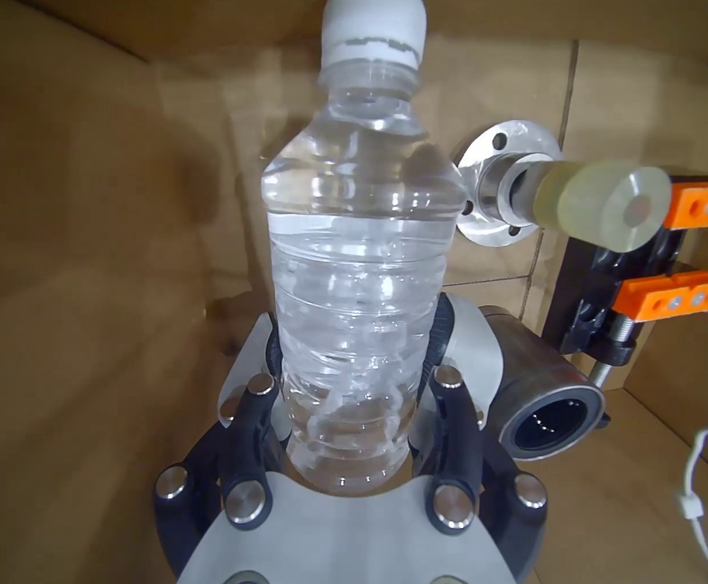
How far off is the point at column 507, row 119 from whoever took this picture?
Approximately 13.3 cm.
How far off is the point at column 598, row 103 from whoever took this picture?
Approximately 13.2 cm.
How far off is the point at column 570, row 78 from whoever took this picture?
Approximately 12.7 cm.
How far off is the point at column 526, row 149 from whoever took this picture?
Approximately 13.7 cm.
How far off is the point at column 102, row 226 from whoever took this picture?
Approximately 8.5 cm.
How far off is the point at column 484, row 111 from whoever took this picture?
Approximately 13.1 cm.
